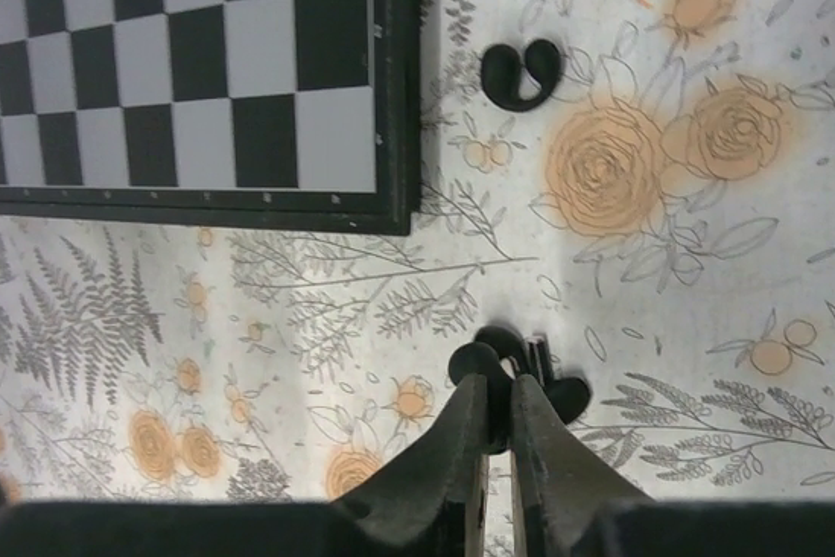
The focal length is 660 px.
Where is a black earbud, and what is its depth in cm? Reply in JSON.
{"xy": [499, 64], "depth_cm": 21.1}
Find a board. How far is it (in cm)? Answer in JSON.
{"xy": [181, 69], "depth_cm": 26.9}
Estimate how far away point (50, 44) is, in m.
0.31
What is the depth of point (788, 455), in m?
0.20
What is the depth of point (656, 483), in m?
0.22
